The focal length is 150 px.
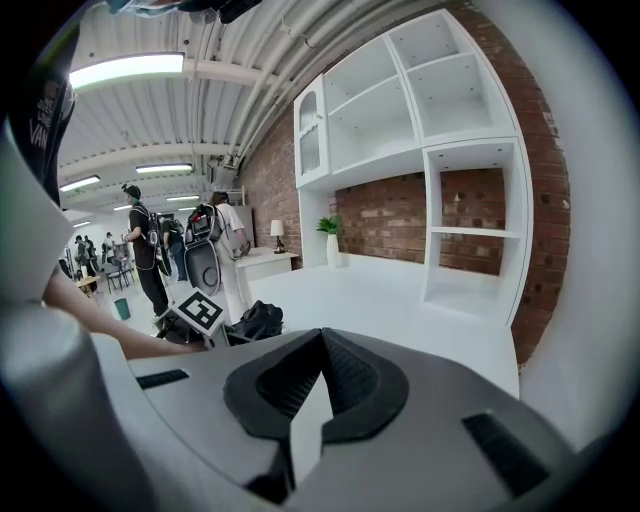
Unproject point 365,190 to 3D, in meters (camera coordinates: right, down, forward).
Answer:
(0.269, -0.395, 0.880)

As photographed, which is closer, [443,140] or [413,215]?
[443,140]

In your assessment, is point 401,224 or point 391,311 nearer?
point 391,311

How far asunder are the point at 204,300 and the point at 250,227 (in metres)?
2.777

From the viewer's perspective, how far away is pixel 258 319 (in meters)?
0.286

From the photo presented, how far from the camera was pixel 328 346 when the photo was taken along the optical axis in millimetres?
96

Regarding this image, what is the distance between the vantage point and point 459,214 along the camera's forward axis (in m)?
0.526

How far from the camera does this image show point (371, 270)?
0.851 meters

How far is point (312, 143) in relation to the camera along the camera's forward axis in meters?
0.722

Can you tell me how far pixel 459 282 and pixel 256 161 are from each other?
305.5cm

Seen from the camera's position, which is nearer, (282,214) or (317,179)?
(317,179)

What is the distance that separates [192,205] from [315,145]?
5.325 m

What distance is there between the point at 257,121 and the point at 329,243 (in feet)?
6.775

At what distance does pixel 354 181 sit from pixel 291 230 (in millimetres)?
1037

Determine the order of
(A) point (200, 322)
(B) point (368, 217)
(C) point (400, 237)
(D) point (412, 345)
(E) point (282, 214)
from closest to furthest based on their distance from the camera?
(A) point (200, 322)
(D) point (412, 345)
(C) point (400, 237)
(B) point (368, 217)
(E) point (282, 214)

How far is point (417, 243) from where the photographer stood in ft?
2.300

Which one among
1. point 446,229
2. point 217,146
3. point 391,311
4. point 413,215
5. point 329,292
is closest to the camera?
point 446,229

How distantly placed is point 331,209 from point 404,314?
899 mm

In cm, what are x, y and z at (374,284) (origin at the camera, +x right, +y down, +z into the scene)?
(23.6, 13.7, 65.7)

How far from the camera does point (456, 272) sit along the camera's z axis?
1.697 ft

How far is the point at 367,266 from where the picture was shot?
869 millimetres

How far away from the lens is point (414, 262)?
72.5cm

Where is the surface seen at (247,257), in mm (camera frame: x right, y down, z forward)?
(-822, 36, 1573)
